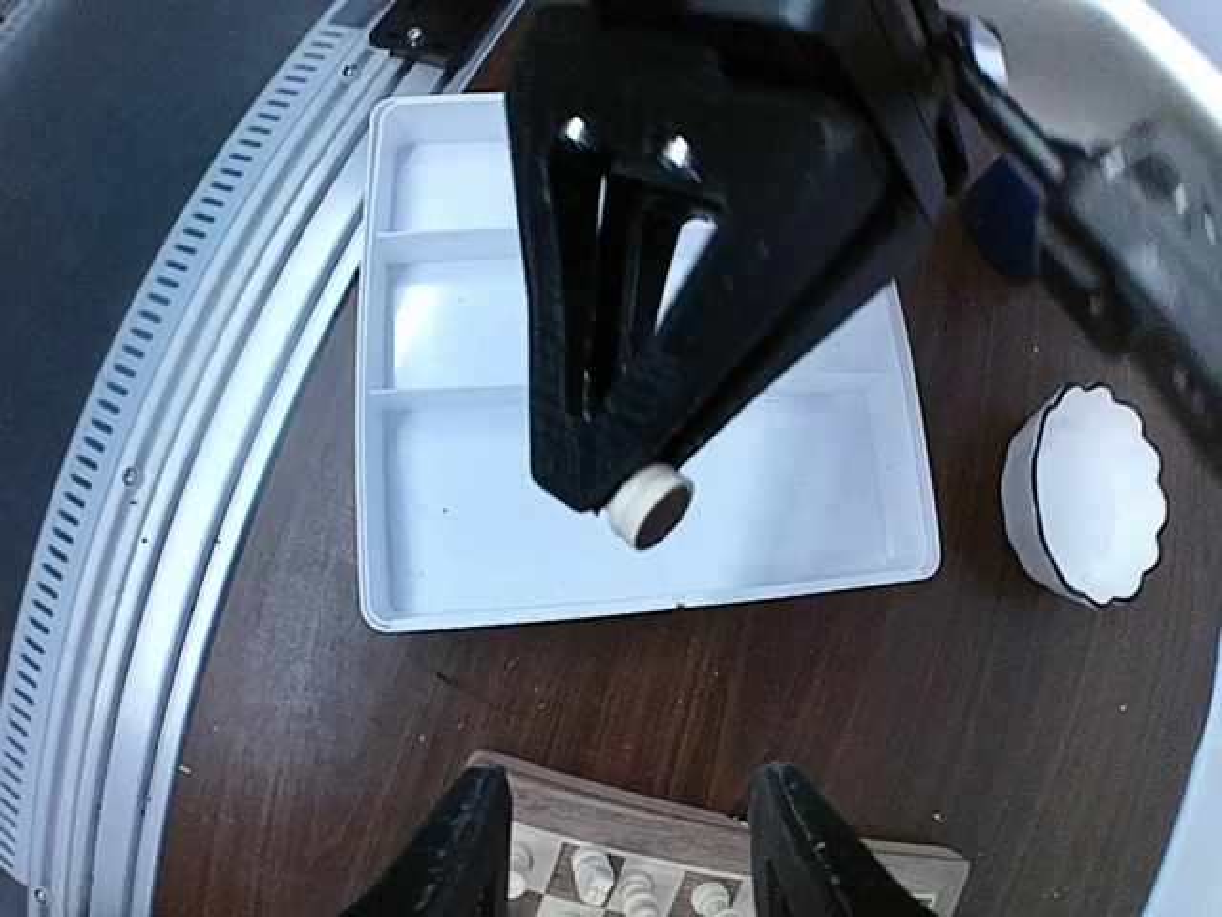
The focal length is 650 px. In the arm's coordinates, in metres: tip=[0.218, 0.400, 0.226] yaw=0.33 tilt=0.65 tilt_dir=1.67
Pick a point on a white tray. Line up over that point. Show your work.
White tray: pixel (812, 486)
Where the gripper would land: (552, 664)
Error right in the image ≈ 0.134 m
Error up in the image ≈ 0.087 m
Image right, in the arm's axes = (cos(yaw), sin(yaw)) = (cos(0.33), sin(0.33)) = (0.946, 0.324)
Image up, in the arm's axes = (-sin(yaw), cos(yaw)) = (-0.324, 0.946)
Move = error right × image right + error up × image up = 0.134 × (0.946, 0.324) + 0.087 × (-0.324, 0.946) = (0.099, 0.126) m
Target = tip + move = (0.218, 0.400) + (0.099, 0.126) = (0.317, 0.526) m
Length of the move = √(0.099² + 0.126²) = 0.160 m
Lined up to begin with (within 0.02 m)? 0.160 ≥ 0.02, so no
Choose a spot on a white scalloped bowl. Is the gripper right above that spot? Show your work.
White scalloped bowl: pixel (1083, 505)
Where the gripper would land: (552, 664)
Error right in the image ≈ 0.342 m
Error up in the image ≈ 0.072 m
Image right, in the arm's axes = (cos(yaw), sin(yaw)) = (cos(0.33), sin(0.33)) = (0.946, 0.324)
Image up, in the arm's axes = (-sin(yaw), cos(yaw)) = (-0.324, 0.946)
Move = error right × image right + error up × image up = 0.342 × (0.946, 0.324) + 0.072 × (-0.324, 0.946) = (0.300, 0.179) m
Target = tip + move = (0.218, 0.400) + (0.300, 0.179) = (0.518, 0.579) m
Length of the move = √(0.300² + 0.179²) = 0.349 m
Lined up (within 0.02 m)? 0.349 ≥ 0.02, so no
